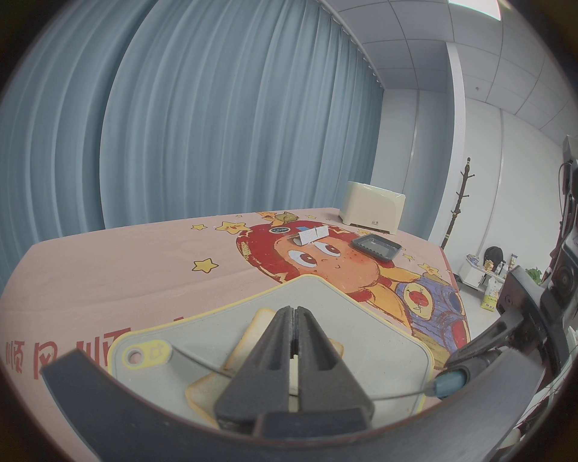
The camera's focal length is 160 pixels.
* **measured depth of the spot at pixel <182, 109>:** 0.57 m
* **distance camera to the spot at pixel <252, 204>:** 1.09 m
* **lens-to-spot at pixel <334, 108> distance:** 1.26 m
